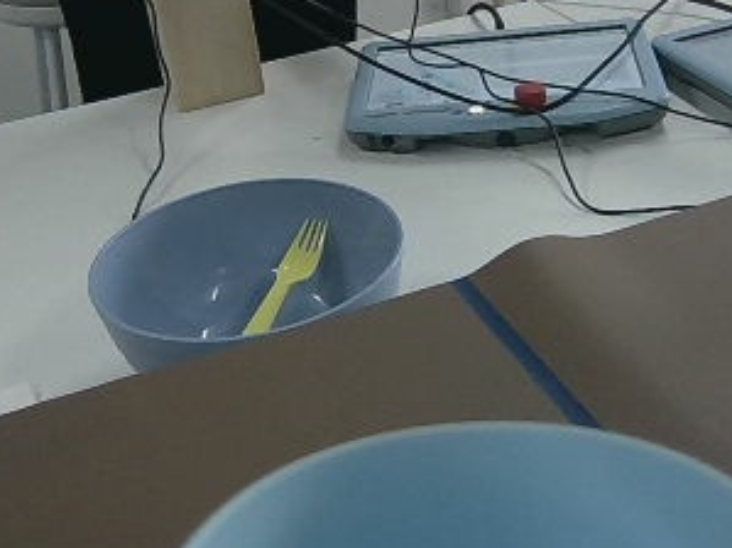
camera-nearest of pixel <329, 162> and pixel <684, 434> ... pixel <684, 434>
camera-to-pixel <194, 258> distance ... 768 mm
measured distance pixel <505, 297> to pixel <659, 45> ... 578 mm
